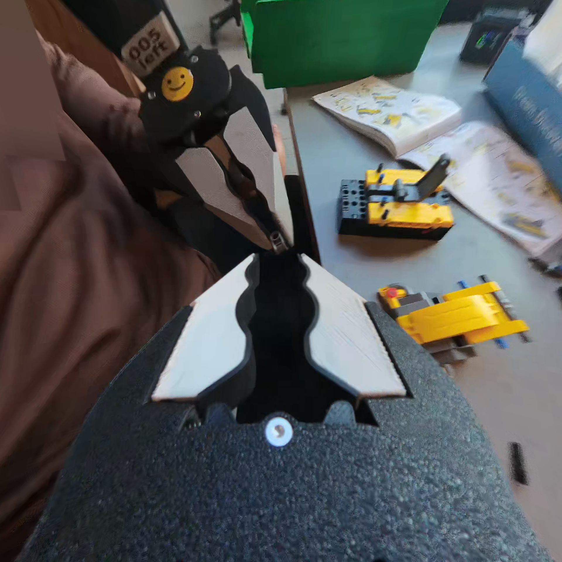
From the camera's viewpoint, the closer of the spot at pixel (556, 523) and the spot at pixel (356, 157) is the spot at pixel (556, 523).
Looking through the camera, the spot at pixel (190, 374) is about 2.7 in away.
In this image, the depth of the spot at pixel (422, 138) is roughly 12.1 in.
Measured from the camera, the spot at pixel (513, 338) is 7.6 in away.
